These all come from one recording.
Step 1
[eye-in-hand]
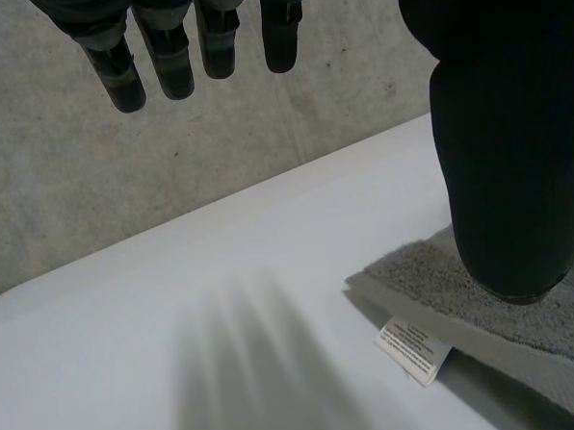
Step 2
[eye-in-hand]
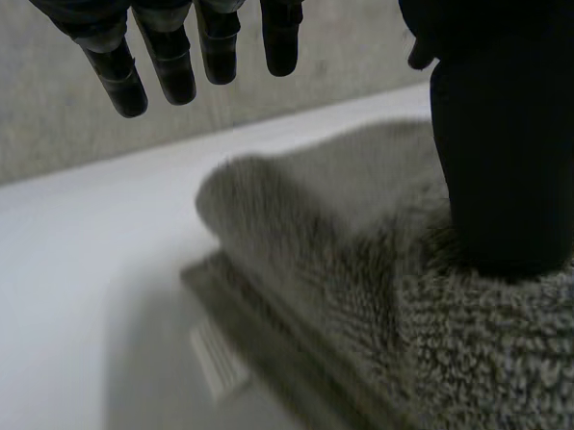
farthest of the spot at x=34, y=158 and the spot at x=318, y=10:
spot at x=318, y=10
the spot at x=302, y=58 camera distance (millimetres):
676
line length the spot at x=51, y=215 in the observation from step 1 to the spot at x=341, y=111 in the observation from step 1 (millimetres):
521
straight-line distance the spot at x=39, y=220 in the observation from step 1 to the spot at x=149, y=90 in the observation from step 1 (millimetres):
266
